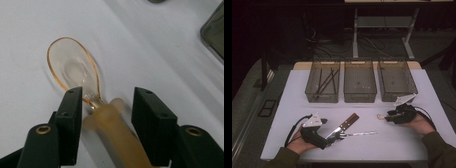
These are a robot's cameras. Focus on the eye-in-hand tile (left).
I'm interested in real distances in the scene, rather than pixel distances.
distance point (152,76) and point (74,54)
Around 5.6 cm.
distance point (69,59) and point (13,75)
Around 4.1 cm.
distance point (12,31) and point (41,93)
Around 6.0 cm.
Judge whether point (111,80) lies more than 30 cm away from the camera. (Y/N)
N
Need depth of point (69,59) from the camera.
That's 12.4 cm.
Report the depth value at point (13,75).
It's 11.6 cm away.
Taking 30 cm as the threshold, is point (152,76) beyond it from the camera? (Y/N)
N
